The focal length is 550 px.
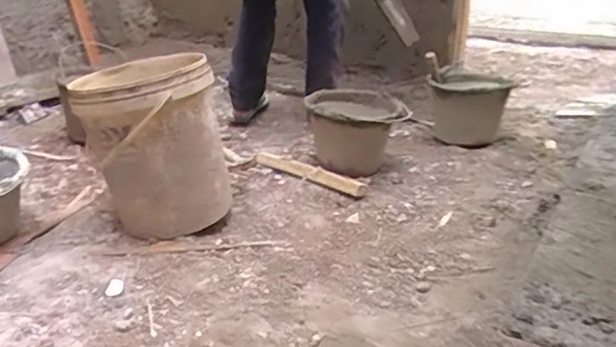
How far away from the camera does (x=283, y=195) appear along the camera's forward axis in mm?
1490

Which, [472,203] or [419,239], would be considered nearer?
[419,239]

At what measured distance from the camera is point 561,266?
1.029 metres

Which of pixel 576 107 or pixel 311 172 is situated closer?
pixel 311 172

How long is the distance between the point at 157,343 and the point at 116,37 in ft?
7.135

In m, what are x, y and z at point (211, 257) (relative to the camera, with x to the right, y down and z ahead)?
(-0.208, 0.181, 1.194)

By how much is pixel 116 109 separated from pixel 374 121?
666 mm

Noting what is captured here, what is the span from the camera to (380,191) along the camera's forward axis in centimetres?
149.0

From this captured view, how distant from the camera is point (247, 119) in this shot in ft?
6.936

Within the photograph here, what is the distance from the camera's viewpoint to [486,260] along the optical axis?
1185 millimetres

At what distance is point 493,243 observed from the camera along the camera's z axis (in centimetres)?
125.5

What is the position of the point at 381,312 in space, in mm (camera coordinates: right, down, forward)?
(137, 260, 1033)

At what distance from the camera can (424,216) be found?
53.71 inches

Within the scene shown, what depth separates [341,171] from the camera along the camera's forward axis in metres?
1.584

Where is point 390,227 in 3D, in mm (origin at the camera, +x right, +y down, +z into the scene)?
(200, 130, 1334)

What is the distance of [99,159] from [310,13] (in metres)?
0.817

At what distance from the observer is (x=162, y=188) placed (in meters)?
1.185

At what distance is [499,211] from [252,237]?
2.049 feet

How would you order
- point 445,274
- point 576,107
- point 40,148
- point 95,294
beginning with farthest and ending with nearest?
point 576,107, point 40,148, point 445,274, point 95,294

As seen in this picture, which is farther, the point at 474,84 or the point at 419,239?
the point at 474,84

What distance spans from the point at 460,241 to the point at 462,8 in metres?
1.192

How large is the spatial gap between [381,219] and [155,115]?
59.1 cm

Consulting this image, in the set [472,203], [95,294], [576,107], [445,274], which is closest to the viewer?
[95,294]
